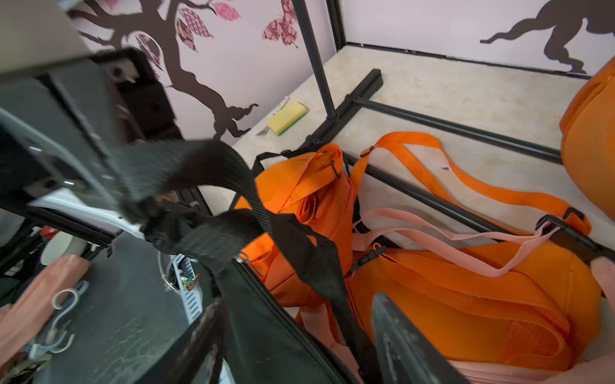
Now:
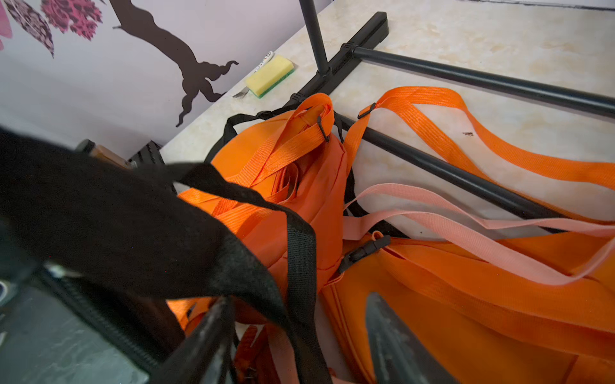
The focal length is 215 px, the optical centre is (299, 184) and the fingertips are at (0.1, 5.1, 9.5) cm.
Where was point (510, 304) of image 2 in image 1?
[467, 291]
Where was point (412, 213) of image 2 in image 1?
[402, 230]
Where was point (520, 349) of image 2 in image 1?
[475, 321]
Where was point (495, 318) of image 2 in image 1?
[458, 301]
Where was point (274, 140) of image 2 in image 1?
[298, 176]
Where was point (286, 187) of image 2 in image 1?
[307, 210]
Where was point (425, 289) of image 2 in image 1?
[411, 284]
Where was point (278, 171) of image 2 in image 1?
[302, 199]
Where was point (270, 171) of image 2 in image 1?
[295, 199]
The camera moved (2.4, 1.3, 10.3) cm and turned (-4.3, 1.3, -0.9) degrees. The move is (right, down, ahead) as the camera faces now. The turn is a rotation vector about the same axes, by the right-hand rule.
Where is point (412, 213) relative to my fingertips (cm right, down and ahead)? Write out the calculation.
In image 1: (402, 230)
Lens distortion: small
With the camera's turn undone = (402, 230) rotated by (4.3, -1.3, 0.9) degrees = (394, 215)
Shift in x = 394 - 412 = -18 px
Pixels from centre = 394 - 299 = 95 px
Depth = (focal length * move right - pixels from centre * move ahead) / shift = (215 * 2.4 - 95 * 10.3) / (-18) = (516 - 978.5) / (-18) = -462.5 / (-18) = 25.7 cm
Right of the camera ≈ 13.4 cm
Down from the camera ≈ 3.3 cm
Offset = (right, down, depth) - fingertips = (13.4, 3.3, 25.7) - (0.1, 5.1, 9.5) = (13.3, -1.8, 16.2) cm
Would the fingertips close on that exact spot? no
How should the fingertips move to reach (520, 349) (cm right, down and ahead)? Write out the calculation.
In image 1: (475, 321)
Lens distortion: small
With the camera's turn undone = (475, 321) rotated by (4.3, -1.3, 0.9) degrees = (458, 300)
Shift in x = 458 - 520 = -62 px
Pixels from centre = 458 - 299 = 159 px
Depth = (focal length * move right - pixels from centre * move ahead) / shift = (215 * 2.4 - 159 * 10.3) / (-62) = (516 - 1637.7) / (-62) = -1121.7 / (-62) = 18.1 cm
Right of the camera ≈ 18.6 cm
Down from the camera ≈ 12.9 cm
Offset = (right, down, depth) - fingertips = (18.6, 12.9, 18.1) - (0.1, 5.1, 9.5) = (18.5, 7.8, 8.6) cm
Would the fingertips close on that exact spot? no
